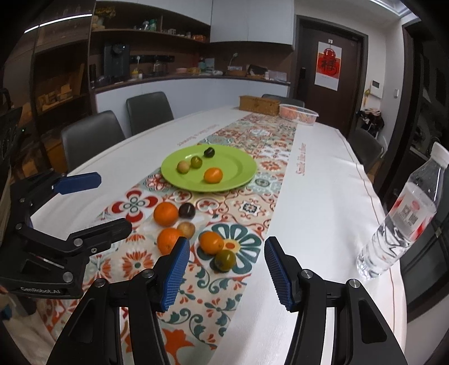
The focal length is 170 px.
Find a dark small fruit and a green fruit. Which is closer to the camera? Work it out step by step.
Dark small fruit: pixel (186, 209), depth ~ 27.1 cm
Green fruit: pixel (225, 259), depth ~ 20.1 cm
Compare the depths: 20.1 < 27.1
Closer to the camera: green fruit
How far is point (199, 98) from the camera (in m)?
1.692
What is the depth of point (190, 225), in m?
0.242
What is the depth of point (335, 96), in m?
1.735
